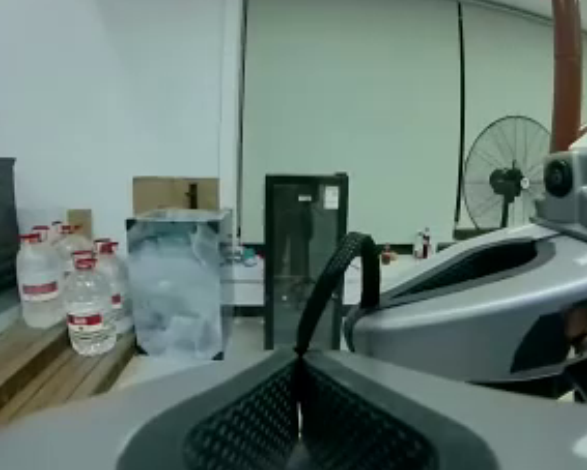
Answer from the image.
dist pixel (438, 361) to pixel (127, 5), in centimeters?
Roughly 257.1 cm.
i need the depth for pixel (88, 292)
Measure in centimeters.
I'd say 140.9 cm.
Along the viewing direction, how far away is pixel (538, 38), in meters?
Close to 2.004 m.
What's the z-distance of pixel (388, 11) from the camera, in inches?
About 76.6 in.
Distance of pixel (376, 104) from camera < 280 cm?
yes
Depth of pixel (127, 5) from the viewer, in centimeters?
Its depth is about 168.8 cm.
